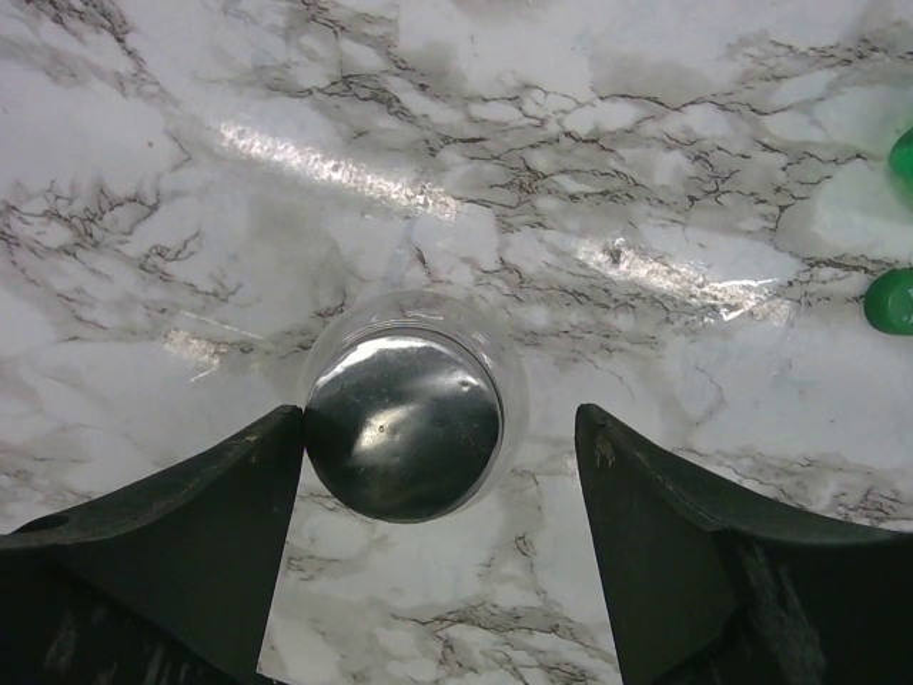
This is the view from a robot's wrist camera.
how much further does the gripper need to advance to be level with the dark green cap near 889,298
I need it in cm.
9.4
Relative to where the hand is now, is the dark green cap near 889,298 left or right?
right
